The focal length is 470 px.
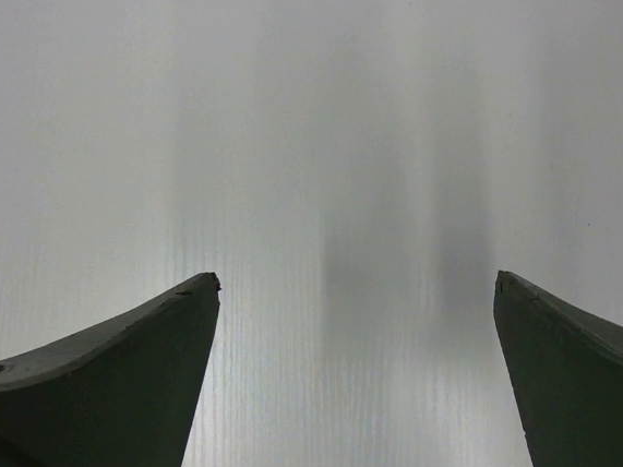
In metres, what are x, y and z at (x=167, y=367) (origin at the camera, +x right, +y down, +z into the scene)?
(-0.033, 0.031, 0.114)

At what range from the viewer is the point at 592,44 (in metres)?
0.214

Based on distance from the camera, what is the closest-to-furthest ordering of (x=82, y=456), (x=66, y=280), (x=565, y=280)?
(x=82, y=456), (x=565, y=280), (x=66, y=280)

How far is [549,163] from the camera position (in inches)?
8.39

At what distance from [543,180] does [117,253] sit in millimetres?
208

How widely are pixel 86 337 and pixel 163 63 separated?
0.181 meters

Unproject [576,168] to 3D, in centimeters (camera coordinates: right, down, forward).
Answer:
(12.6, -3.1, 21.1)

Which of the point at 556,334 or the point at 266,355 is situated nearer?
the point at 556,334

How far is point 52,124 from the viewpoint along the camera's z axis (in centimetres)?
24.8

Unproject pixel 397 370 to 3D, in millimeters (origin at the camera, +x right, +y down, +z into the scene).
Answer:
(41, 64, 216)

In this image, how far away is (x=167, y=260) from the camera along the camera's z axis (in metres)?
0.235

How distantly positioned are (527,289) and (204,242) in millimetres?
158

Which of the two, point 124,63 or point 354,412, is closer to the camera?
point 354,412

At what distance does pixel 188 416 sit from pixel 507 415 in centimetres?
15.1

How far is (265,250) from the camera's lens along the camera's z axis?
9.01 inches

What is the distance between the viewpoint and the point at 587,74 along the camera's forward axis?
8.40 inches

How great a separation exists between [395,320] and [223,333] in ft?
0.268

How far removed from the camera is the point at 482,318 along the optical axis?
0.213 m

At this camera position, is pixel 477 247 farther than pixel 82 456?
Yes

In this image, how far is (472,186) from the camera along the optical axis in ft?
0.713

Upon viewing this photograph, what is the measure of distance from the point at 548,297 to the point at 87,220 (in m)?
0.213

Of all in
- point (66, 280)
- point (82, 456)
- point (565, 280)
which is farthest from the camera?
point (66, 280)

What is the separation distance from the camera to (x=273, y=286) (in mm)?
227
